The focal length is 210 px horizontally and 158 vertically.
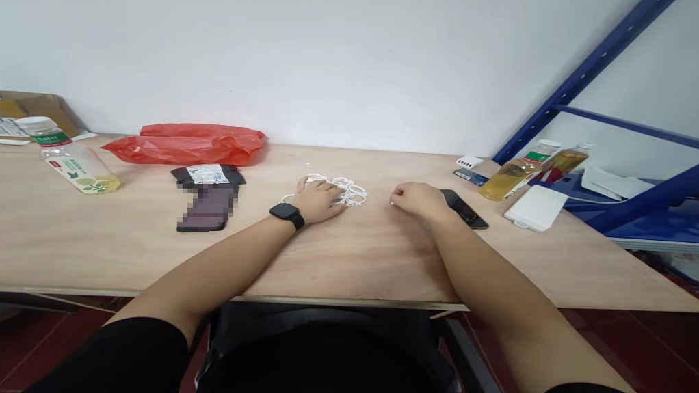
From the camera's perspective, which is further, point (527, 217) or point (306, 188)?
point (527, 217)

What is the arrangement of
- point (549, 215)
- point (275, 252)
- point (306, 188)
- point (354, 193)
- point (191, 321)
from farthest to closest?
point (549, 215) → point (354, 193) → point (306, 188) → point (275, 252) → point (191, 321)

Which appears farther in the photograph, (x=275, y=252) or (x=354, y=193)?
(x=354, y=193)

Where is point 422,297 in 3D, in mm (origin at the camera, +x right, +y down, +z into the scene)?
(104, 198, 353)

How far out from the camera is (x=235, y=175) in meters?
0.514

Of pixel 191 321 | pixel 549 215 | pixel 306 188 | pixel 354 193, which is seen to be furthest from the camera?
pixel 549 215

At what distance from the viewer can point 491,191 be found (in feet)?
2.072

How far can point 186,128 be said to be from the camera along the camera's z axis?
575mm

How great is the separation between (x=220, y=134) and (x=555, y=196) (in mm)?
970

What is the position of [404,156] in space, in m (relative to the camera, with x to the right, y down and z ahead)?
(0.183, -0.186, 0.749)

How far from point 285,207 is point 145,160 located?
47.3cm

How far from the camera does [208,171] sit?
49.0cm

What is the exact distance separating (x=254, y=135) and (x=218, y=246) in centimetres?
49.8

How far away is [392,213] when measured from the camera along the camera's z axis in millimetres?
507

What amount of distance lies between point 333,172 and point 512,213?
0.444 meters

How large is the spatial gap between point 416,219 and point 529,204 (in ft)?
0.989

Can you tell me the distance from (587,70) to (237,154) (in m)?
0.955

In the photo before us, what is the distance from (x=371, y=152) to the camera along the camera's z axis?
72.9cm

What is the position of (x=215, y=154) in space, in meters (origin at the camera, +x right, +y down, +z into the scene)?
(-0.362, -0.148, 0.514)

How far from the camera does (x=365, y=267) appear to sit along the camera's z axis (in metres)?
0.379

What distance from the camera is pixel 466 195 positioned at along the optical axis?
1.997 ft

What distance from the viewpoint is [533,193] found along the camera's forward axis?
2.078ft
